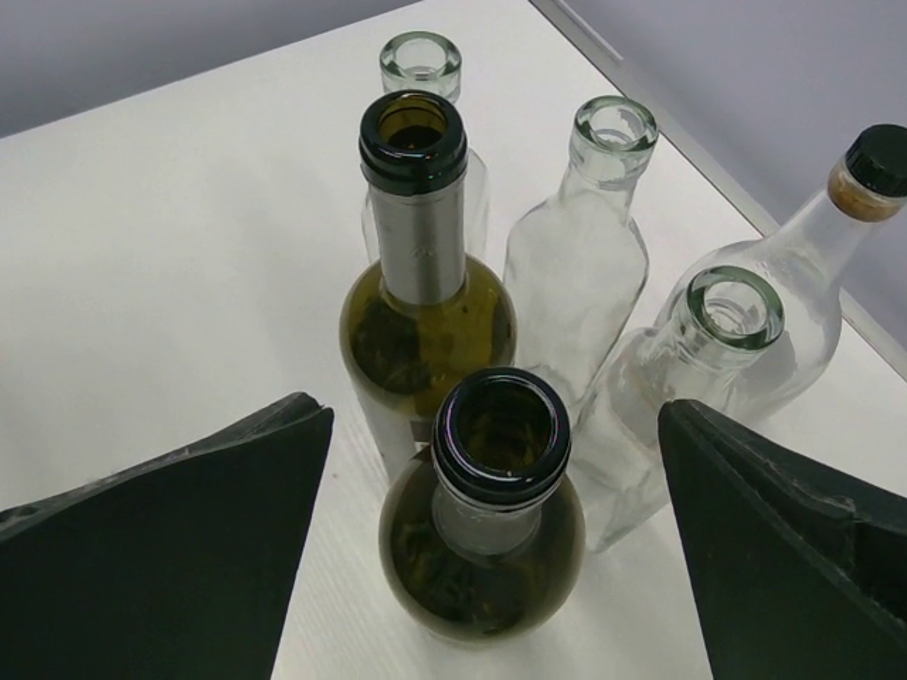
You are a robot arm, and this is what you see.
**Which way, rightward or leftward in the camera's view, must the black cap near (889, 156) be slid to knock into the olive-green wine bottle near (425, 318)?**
Leftward

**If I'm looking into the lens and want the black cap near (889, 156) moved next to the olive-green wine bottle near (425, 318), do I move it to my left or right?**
Right

